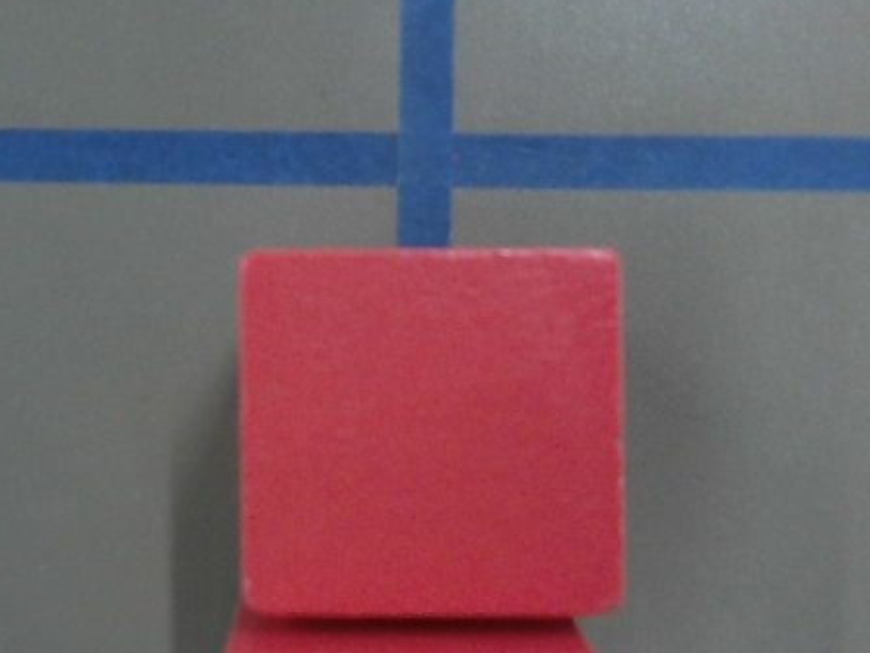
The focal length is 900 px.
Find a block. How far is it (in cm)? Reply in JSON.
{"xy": [432, 395], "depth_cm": 12.1}
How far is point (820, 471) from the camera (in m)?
0.167
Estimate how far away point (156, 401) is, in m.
0.172
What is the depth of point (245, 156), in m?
0.170
